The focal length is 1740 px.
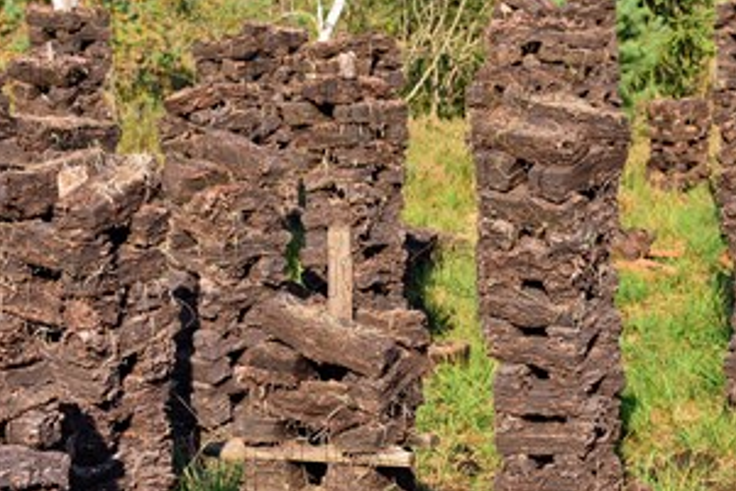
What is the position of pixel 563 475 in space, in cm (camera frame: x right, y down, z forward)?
(102, 119, 896)

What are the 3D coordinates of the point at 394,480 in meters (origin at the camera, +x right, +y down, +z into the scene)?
(0.12, 1.06, 7.81)

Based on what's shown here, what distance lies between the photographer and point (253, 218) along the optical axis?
11358 mm

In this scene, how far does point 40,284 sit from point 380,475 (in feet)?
5.54

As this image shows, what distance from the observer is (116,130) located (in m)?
11.6

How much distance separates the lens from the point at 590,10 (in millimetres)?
17574

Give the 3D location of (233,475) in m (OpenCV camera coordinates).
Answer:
(-0.75, 1.29, 9.77)

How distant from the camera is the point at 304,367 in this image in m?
7.65

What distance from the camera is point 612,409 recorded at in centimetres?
913

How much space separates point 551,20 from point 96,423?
417 inches

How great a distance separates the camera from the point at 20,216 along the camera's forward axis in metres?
7.65

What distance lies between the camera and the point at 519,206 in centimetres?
863

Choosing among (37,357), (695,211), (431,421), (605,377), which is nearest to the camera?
(37,357)

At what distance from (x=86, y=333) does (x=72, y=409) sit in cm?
34

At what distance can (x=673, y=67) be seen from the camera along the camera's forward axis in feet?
86.9

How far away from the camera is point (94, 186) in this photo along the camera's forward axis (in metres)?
7.43

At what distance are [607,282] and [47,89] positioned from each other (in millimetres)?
6594

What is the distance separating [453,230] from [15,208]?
10.9m

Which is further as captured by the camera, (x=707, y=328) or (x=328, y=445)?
(x=707, y=328)

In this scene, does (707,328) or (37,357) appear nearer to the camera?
(37,357)

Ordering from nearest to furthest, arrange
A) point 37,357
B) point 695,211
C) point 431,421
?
point 37,357, point 431,421, point 695,211

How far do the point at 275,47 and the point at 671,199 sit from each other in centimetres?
577

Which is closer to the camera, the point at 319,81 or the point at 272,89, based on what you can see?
the point at 319,81
